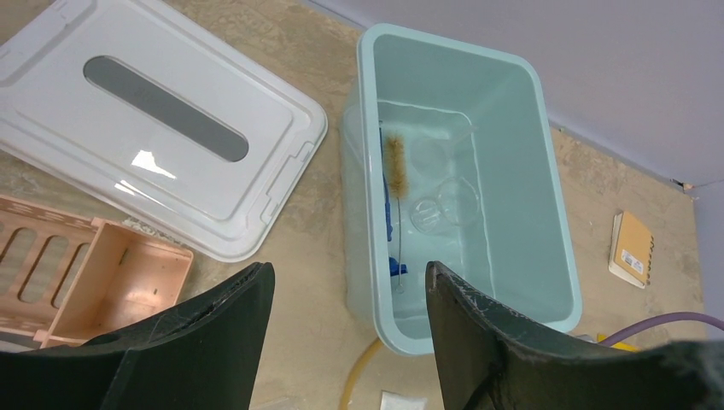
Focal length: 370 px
1. Which way, rightward or leftward in the camera's view, must the brush at <398, 184> be slid to knock into the white lid at <139, 106>?
leftward
2. To get the white lid at <139, 106> out of the picture by the shortest sideways route, do I slide it right or left?
left
3. If I slice the image with a vertical cut through the gripper, which piece, right or left, would not contain the brush at <398, 184>?
left
